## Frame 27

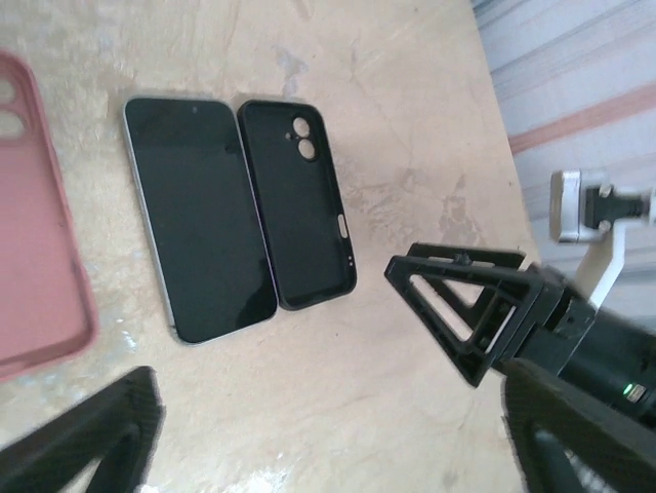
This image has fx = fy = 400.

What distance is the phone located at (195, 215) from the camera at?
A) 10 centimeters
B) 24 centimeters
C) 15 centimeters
B)
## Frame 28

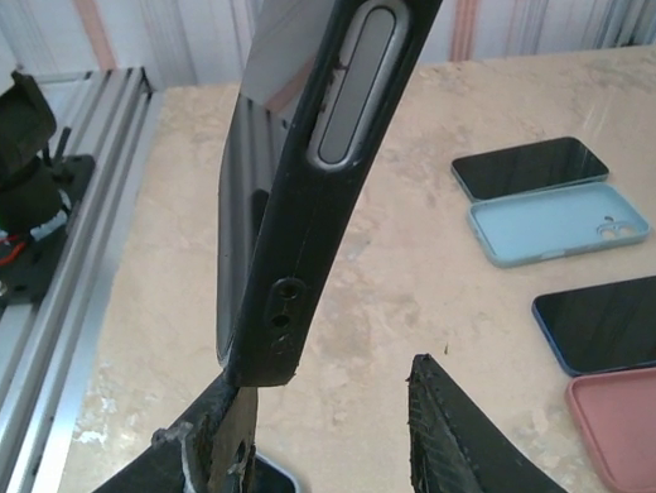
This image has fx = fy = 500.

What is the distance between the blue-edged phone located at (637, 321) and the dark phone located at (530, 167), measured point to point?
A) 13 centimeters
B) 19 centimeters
B)
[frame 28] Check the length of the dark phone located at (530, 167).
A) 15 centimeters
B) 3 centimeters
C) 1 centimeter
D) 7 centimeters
A)
